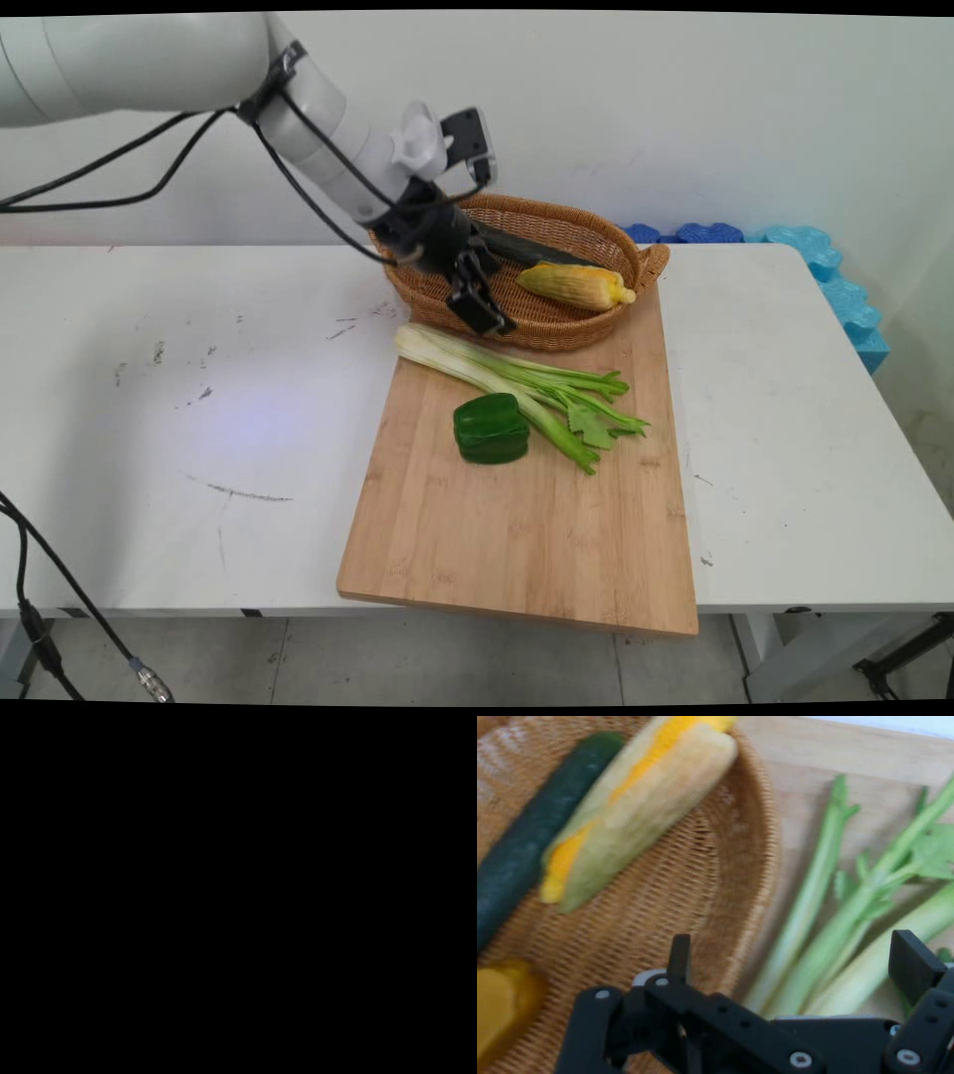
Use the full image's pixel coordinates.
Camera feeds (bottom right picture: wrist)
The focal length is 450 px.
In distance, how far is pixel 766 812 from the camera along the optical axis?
0.277 meters

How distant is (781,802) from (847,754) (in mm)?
67

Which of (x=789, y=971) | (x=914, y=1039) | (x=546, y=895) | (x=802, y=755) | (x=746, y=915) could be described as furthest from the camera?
(x=802, y=755)

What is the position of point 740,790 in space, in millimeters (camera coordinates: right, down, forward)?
(17, -74, 320)

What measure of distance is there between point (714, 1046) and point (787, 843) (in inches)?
10.23

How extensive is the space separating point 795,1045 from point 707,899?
245mm

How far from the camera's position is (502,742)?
1.235 ft

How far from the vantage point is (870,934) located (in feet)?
1.059

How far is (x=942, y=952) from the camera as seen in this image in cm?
29.5

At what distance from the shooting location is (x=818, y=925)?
325 mm

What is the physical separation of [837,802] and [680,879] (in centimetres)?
13.0

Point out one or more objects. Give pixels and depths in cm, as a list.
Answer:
- celery (846,939): 30.8 cm

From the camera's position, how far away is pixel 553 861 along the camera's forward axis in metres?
0.314

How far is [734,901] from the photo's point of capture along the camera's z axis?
0.321 meters

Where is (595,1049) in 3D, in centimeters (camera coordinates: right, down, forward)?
(-2.8, 3.6, 10.4)

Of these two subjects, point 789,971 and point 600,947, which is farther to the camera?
point 600,947

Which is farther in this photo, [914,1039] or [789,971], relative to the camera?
[789,971]

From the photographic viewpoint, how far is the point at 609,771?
295mm
